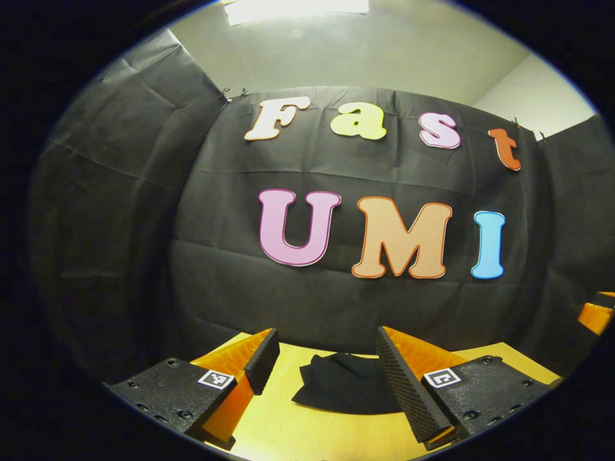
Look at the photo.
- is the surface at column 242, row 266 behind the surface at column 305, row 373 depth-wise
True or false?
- true
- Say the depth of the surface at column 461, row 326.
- 19.3 inches
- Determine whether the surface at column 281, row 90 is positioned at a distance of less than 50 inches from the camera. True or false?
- true
